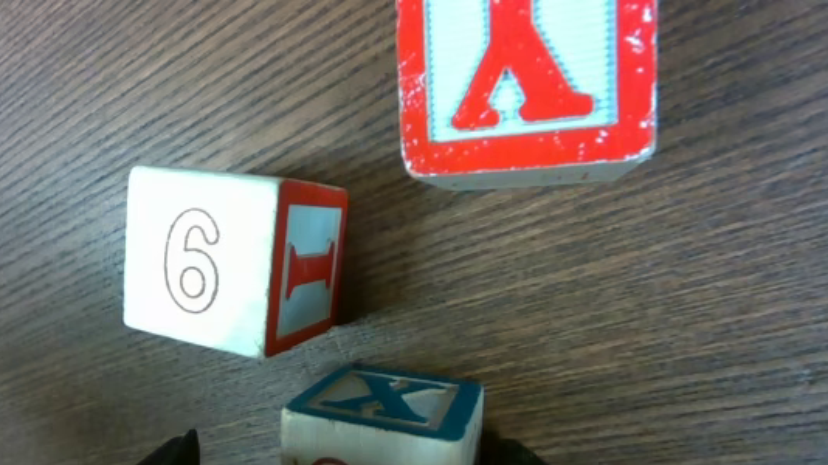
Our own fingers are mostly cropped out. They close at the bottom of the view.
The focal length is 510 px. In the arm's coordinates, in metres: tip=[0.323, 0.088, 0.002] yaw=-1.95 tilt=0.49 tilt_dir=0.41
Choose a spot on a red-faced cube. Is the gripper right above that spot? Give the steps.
Red-faced cube: pixel (527, 72)
Going straight down, the gripper lands at: (344, 462)
Offset right in the image ≈ 0.031 m
Offset up in the image ≈ 0.063 m
Image right, in the arm's axes = (cos(yaw), sin(yaw)) = (cos(-1.95), sin(-1.95)) = (-0.370, -0.929)
Image up, in the arm's axes = (-sin(yaw), cos(yaw)) = (0.929, -0.370)
Move = offset right × image right + offset up × image up = 0.031 × (-0.370, -0.929) + 0.063 × (0.929, -0.370) = (0.047, -0.052) m
Goal = tip + move = (0.323, 0.088) + (0.047, -0.052) = (0.370, 0.036) m
Length of the move = √(0.047² + (-0.052)²) = 0.070 m
Lined up (within 0.02 m)? 0.070 ≥ 0.02, so no
